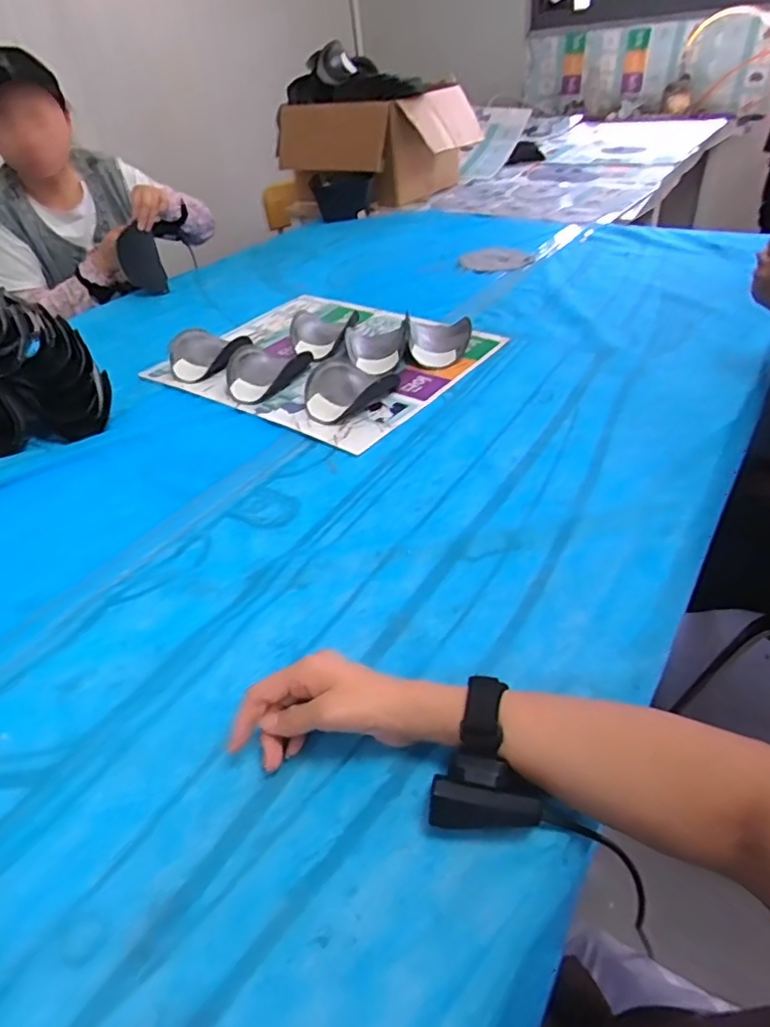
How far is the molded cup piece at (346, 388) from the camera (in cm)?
85.4
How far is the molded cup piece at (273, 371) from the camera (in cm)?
91.5
